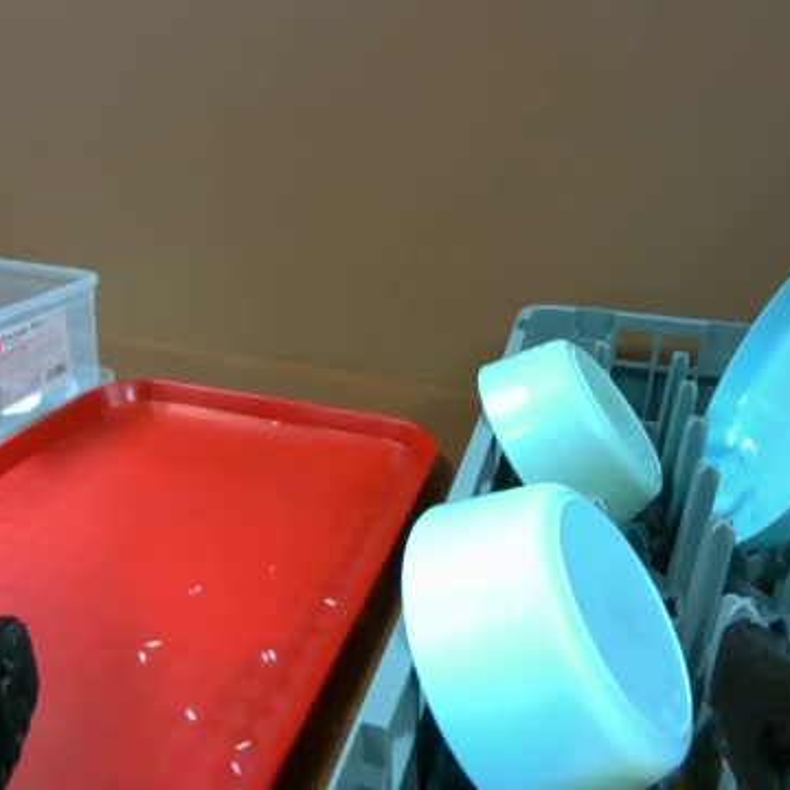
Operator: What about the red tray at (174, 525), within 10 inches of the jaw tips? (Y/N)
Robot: N
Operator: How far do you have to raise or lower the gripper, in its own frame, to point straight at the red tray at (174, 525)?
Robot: down: 7.5 inches
